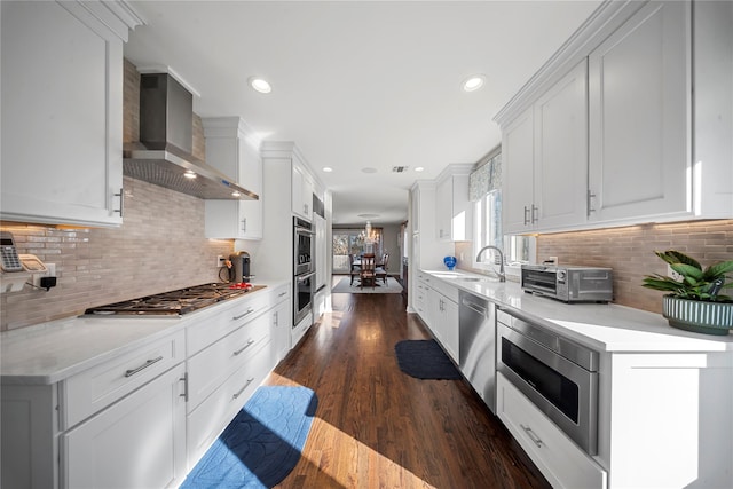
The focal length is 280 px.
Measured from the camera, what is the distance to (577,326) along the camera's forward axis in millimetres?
1193

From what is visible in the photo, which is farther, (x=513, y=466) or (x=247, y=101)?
(x=247, y=101)

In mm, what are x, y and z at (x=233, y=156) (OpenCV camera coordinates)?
(-1291, -853, 2662)

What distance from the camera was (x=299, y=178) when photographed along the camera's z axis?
3.53 meters

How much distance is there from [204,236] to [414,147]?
2458mm

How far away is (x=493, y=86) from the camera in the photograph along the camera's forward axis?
2039 mm

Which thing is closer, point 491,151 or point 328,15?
point 328,15

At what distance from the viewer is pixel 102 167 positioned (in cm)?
131

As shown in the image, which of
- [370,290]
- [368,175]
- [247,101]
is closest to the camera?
[247,101]

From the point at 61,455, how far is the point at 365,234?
1062 cm

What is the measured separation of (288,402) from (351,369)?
0.77 metres

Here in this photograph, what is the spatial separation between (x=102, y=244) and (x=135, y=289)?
37 cm

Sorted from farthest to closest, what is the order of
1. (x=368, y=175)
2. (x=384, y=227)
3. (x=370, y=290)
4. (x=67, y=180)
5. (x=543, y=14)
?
(x=384, y=227) → (x=370, y=290) → (x=368, y=175) → (x=543, y=14) → (x=67, y=180)

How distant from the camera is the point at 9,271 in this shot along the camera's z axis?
3.74 feet

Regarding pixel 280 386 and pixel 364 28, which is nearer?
pixel 364 28

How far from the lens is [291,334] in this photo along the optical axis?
318cm

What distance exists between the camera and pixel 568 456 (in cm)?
119

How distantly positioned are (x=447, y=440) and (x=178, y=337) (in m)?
1.70

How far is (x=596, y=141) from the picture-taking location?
143cm

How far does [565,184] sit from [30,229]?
279 cm

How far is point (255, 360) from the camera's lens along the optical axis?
2.29m

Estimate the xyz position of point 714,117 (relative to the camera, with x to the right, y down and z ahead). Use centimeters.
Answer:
(129, -47, 102)

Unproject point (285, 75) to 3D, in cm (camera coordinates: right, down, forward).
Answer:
(-57, -119, 193)
